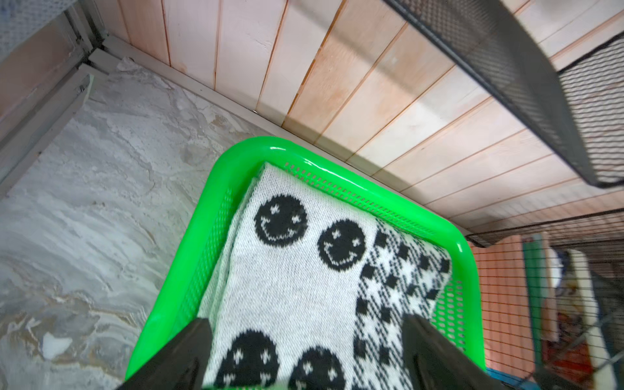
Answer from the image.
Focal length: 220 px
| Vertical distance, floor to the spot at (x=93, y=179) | 0.000 m |
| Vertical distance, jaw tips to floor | 0.200 m |
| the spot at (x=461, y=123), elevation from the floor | 0.147 m |
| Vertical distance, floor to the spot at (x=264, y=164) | 0.083 m |
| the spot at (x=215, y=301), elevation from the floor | 0.048 m |
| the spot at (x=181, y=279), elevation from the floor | 0.095 m |
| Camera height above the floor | 0.298 m |
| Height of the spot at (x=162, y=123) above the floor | 0.000 m |
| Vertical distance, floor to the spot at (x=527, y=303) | 0.091 m |
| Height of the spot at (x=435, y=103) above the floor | 0.147 m |
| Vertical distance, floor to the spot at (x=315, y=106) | 0.052 m |
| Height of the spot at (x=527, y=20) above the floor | 0.247 m |
